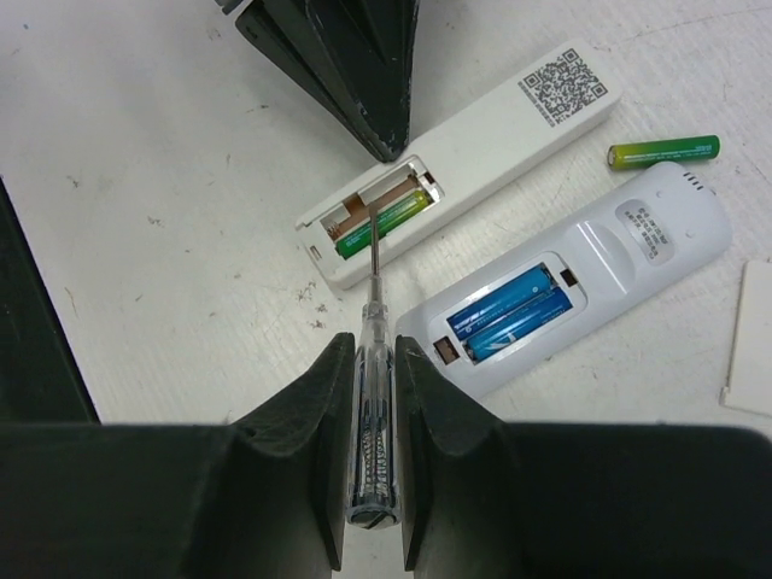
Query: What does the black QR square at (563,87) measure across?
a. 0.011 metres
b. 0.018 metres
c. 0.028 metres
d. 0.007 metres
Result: c.
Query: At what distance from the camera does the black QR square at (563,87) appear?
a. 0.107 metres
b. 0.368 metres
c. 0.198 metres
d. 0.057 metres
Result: c.
